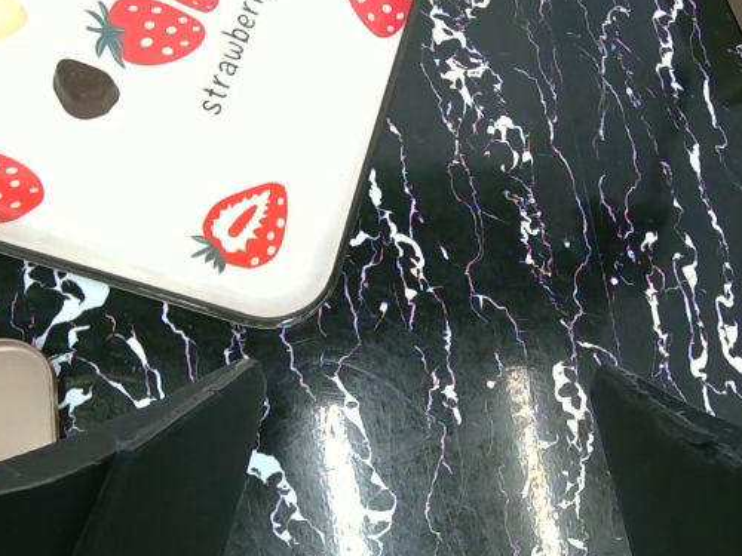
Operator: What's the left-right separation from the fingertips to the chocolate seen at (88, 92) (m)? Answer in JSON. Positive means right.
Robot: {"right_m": -0.200}
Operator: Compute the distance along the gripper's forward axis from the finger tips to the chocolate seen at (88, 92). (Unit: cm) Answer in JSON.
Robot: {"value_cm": 22.5}
